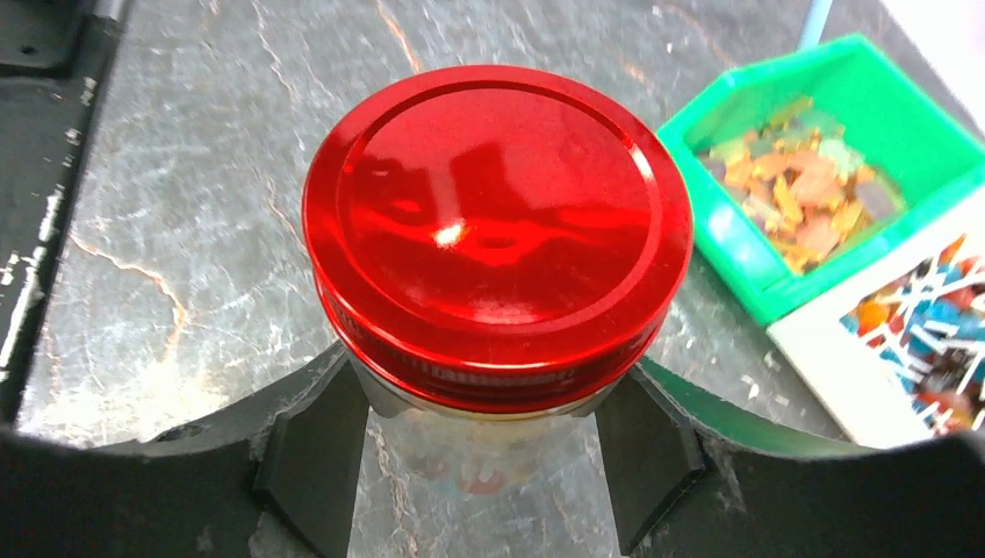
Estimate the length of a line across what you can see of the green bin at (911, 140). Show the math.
Physical size ≈ 12.1 cm
Edge pixels: (748, 66), (881, 255)
Size in the image = √((881 - 748)² + (255 - 66)²) = 231 px
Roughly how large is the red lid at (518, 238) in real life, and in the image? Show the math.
Physical size ≈ 5.7 cm
Edge pixels: (307, 238), (691, 238)
Size in the image = 691 - 307 = 384 px
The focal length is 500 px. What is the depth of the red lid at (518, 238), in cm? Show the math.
Distance from the camera = focal length · physical size / size in the image = 500 · 5.7 / 384 = 7.4 cm
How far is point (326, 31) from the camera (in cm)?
32.0
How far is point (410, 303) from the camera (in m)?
0.068
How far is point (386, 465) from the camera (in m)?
0.208
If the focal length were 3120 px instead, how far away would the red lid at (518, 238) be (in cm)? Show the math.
Distance from the camera = focal length · physical size / size in the image = 3120 · 5.7 / 384 = 46.3 cm
